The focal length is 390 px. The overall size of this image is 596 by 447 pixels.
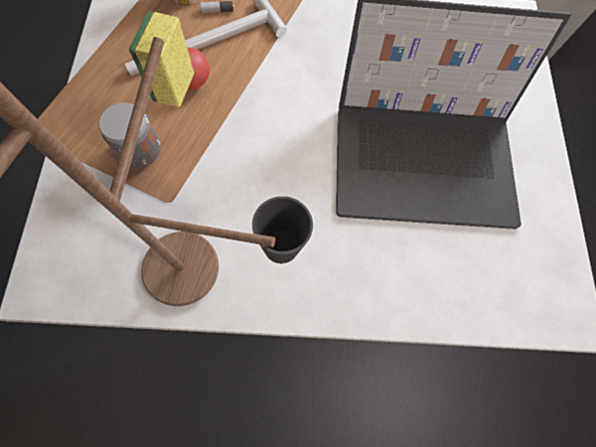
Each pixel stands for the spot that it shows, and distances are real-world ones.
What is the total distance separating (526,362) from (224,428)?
107.8cm

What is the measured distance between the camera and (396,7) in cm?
62.3

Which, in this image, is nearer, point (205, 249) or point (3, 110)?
point (3, 110)

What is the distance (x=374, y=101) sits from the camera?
764 mm

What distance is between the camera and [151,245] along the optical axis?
503 mm

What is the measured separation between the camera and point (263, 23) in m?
0.846

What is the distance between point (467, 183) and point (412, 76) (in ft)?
0.741

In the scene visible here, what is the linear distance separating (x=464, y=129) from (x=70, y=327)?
1372 mm

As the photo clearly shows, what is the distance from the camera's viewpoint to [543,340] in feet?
2.187

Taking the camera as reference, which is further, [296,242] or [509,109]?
[509,109]

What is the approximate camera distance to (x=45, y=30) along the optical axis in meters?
1.738

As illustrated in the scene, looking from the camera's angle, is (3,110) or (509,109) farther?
(509,109)

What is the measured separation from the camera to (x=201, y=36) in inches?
31.47

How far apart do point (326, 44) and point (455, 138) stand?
0.345 m

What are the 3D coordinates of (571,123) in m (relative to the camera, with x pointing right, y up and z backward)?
(1.225, 0.447, -1.737)

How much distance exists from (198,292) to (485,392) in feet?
3.863

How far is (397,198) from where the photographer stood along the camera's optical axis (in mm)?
723

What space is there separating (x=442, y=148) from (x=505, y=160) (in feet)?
0.411

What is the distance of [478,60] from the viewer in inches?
27.16

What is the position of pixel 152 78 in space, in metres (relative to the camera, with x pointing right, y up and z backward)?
(-0.148, 0.147, -0.392)

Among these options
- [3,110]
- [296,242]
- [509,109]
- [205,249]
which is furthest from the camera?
[509,109]

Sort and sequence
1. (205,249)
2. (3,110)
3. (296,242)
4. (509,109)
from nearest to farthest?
(3,110) < (296,242) < (205,249) < (509,109)

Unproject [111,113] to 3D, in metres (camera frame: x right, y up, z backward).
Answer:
(-0.314, 0.185, -0.648)
